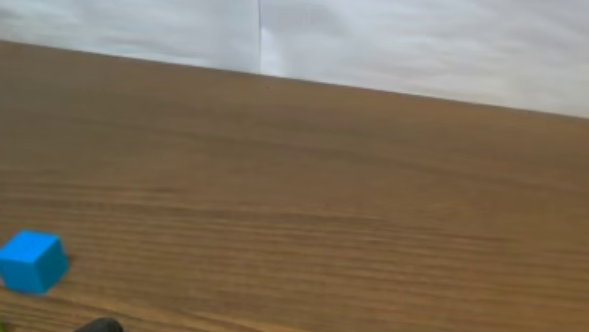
In reality, the blue cube is 41 millimeters wide.
